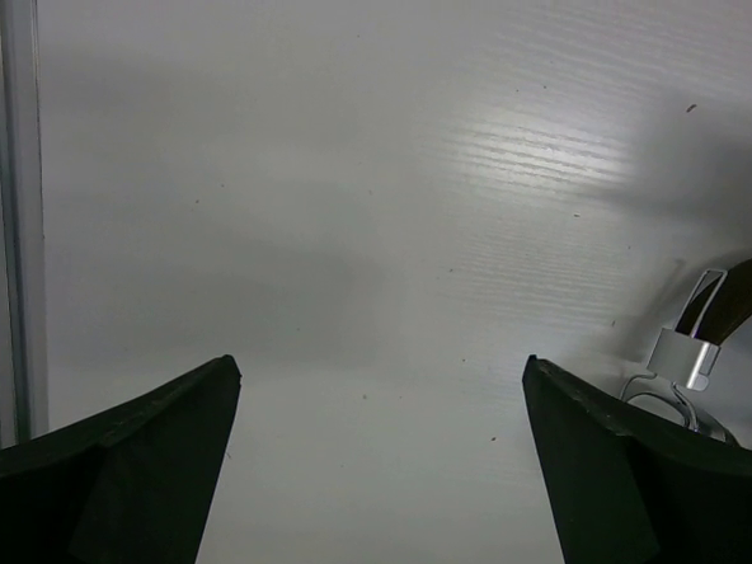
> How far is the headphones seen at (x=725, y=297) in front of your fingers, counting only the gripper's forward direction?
0.084 m
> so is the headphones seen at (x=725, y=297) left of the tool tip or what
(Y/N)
N
